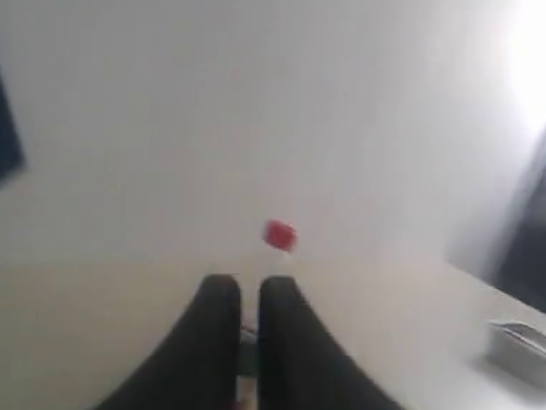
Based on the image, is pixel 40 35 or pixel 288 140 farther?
pixel 288 140

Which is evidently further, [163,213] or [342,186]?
[342,186]

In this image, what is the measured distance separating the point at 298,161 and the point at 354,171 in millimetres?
171

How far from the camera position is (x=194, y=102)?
984mm

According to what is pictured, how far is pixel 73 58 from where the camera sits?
32.17 inches

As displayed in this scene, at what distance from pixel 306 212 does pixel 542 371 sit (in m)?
0.471

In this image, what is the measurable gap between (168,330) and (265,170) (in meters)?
0.363

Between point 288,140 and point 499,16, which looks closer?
point 288,140

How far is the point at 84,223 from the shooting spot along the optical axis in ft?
3.101

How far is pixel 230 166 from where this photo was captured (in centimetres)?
110.7

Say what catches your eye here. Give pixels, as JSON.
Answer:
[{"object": "blurred grey tray", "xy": [530, 353]}]

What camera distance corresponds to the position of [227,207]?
115.3cm

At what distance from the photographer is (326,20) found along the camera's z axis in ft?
3.578

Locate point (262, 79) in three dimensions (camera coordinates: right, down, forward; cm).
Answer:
(-1.6, -18.9, 105.9)

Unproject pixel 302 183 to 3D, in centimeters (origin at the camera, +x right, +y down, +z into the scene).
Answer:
(5.3, -3.9, 126.1)

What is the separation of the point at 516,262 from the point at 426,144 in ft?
3.593

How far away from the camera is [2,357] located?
70.6 centimetres

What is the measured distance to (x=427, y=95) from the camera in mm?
1400
